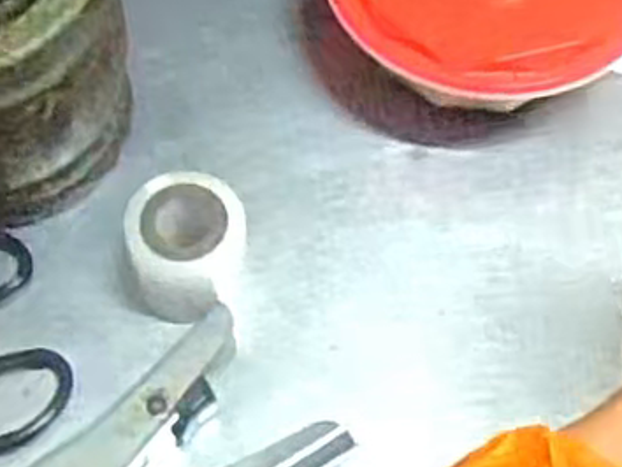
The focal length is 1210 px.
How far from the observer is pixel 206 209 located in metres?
0.549

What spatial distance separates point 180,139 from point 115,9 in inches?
3.89

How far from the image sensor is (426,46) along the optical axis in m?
0.583

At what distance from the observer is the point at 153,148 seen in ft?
2.022

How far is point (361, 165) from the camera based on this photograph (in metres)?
0.621

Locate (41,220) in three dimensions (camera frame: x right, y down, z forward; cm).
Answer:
(-13.6, -0.7, 60.0)

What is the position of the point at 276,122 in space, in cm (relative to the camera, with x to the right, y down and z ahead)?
(-1.8, -5.8, 63.3)

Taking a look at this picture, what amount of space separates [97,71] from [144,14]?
0.110 meters

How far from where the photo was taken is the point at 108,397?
1.835ft

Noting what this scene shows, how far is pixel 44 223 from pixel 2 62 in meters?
0.134

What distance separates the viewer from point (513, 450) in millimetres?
341

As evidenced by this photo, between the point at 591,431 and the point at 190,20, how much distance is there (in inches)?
15.31

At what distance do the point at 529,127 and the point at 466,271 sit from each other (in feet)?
0.290

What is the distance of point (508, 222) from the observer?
0.612 m

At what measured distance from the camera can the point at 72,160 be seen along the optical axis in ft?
1.913

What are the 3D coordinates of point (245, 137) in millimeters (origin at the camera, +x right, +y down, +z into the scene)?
(-34, -50, 627)

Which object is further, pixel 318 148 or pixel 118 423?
pixel 318 148

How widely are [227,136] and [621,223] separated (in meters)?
0.200

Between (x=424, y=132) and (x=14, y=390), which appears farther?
(x=424, y=132)

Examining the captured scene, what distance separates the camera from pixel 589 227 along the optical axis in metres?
0.609

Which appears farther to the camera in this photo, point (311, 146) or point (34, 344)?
point (311, 146)
